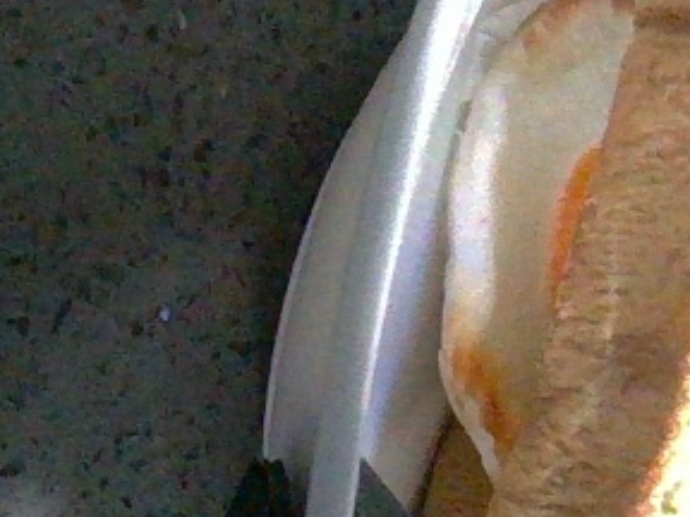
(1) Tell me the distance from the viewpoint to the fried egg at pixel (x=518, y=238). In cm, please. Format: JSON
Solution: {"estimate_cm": 13.6}
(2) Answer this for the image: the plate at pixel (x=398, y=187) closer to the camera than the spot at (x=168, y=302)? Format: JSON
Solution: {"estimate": true}
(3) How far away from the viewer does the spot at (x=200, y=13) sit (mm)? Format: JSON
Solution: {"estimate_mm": 109}
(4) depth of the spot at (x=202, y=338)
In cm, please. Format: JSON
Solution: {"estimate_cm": 12.0}
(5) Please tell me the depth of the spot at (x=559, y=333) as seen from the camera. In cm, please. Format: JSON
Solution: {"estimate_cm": 12.2}
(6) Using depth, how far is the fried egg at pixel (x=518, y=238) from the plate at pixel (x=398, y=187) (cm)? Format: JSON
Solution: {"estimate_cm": 5.4}
